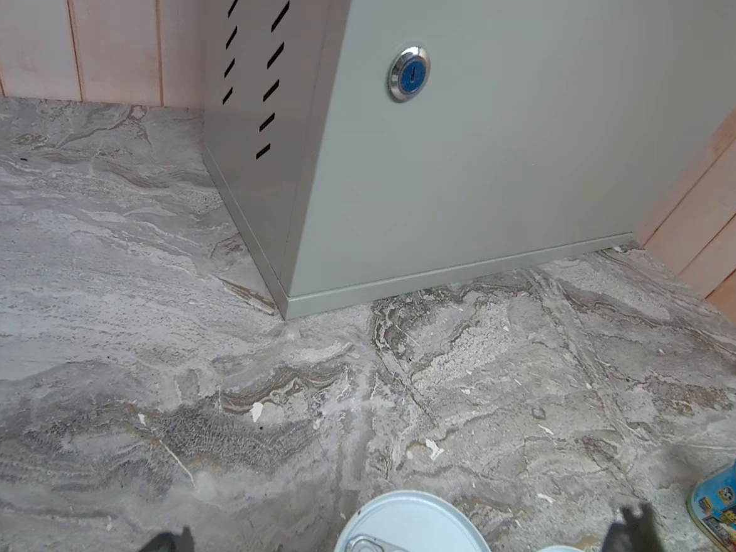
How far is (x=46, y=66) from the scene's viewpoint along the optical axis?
1.494ft

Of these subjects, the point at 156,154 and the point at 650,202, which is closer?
the point at 156,154

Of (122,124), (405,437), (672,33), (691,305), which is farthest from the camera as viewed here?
(691,305)

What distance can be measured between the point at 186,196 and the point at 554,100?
1.027 feet

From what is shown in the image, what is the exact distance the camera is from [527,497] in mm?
271

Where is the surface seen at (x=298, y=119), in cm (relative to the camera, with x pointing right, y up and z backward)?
(-3.9, 8.4, -25.6)

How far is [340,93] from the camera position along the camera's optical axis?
0.22 metres

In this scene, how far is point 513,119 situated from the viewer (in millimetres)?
306

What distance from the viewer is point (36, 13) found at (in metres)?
0.43

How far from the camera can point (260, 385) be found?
27.7cm

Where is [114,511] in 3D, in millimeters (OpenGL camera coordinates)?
(-123, -107, -205)

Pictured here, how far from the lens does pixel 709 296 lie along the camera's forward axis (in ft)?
2.07

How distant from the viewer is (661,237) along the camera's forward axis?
67.6 cm

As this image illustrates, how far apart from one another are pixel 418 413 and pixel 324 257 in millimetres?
123

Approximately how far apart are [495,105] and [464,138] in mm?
28

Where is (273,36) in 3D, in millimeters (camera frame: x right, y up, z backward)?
(-56, 134, -270)

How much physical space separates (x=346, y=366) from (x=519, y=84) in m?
0.22

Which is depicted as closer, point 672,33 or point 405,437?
point 405,437

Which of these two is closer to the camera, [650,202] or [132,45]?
[132,45]

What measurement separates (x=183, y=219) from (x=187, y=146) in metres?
0.11

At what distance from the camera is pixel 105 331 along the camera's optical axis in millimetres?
275

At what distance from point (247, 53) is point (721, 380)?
54.7 centimetres

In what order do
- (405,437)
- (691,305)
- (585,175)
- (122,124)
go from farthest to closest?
(691,305), (122,124), (585,175), (405,437)
